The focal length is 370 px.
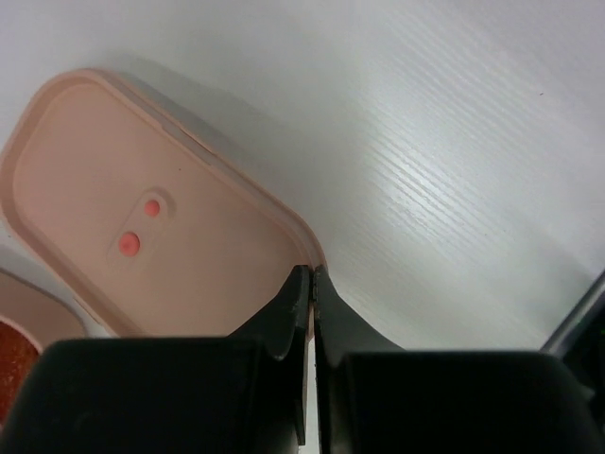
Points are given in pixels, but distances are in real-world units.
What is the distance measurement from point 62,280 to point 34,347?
0.042m

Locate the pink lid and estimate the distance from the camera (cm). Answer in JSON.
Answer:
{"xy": [142, 218], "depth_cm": 17.7}

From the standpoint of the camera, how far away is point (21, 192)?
19.5 cm

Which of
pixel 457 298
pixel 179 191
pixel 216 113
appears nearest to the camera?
pixel 179 191

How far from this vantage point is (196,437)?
0.097ft

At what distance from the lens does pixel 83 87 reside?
18.6cm

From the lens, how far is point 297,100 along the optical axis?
0.694 feet

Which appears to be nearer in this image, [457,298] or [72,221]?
[72,221]

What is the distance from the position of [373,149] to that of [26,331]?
206 millimetres

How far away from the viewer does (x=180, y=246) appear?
17.1 centimetres

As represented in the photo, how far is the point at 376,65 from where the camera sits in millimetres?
213

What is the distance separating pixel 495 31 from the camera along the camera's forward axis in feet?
0.709

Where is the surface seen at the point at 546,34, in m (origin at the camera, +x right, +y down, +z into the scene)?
(0.143, -0.116, 0.219)

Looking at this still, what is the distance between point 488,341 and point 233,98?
21.7 centimetres

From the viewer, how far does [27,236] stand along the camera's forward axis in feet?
0.627

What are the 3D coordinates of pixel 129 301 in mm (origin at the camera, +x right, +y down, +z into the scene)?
(-87, 36, 181)

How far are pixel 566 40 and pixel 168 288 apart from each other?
26.7 cm

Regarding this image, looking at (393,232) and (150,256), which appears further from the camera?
(393,232)
